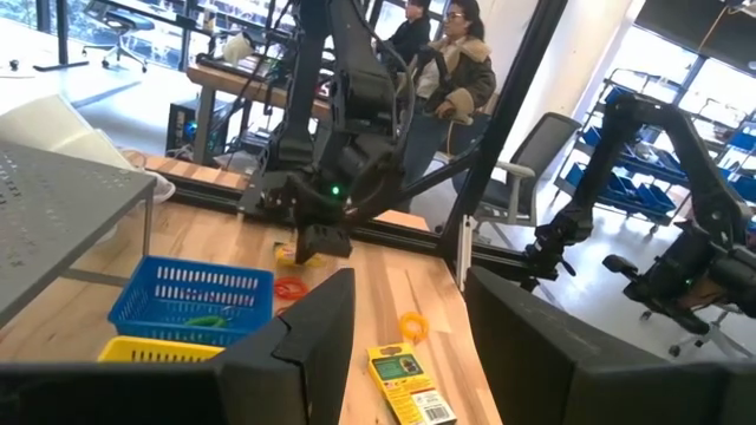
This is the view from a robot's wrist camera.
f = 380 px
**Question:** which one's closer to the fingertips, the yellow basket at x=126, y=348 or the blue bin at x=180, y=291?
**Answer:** The yellow basket.

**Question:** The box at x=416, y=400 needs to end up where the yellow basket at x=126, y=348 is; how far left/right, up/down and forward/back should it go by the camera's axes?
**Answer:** Left: 271 mm, up: 95 mm, back: 100 mm.

